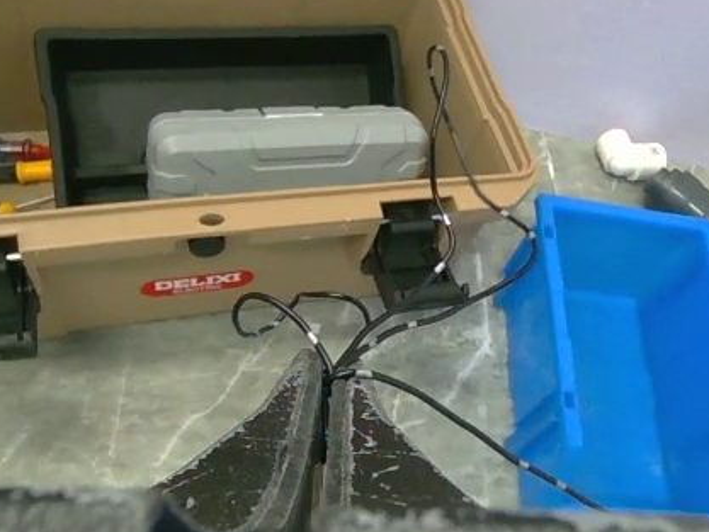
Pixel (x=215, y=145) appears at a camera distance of 19.2 inches.
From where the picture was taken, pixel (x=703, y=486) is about 21.1 inches away.
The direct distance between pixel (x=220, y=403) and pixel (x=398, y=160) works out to 8.8 inches.
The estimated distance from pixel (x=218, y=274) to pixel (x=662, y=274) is 14.9 inches.
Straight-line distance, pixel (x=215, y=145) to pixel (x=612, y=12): 15.4 inches.
